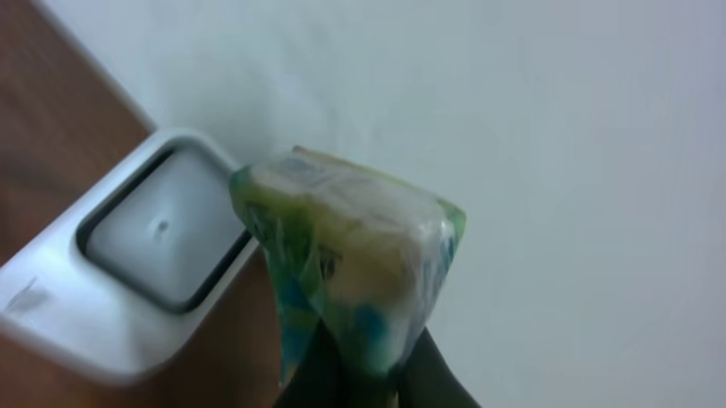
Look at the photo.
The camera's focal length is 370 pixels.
<question>Depth of point <629, 358> minus depth of the white barcode scanner @ <142, 272>? I need it in millimetres. Leave out the unit.</question>
<answer>87</answer>
<question>Which one's nearer, point <430, 161> or point <511, 22>?</question>
<answer>point <511, 22></answer>
<question>How far is the white barcode scanner @ <142, 272> to point <462, 313>? I need it in millimetres. Leave out the unit.</question>
<answer>233</answer>
<question>In the actual world, point <201, 141> is how far from point <430, 161>? I need it in millimetres. Leave out the unit.</question>
<answer>143</answer>
<question>which one is more distant point <201, 141> or point <134, 230></question>
<answer>point <201, 141></answer>
<question>How far from the camera would you say point <539, 119> is? I need it in millimetres. Leave out the unit.</question>
<answer>200</answer>
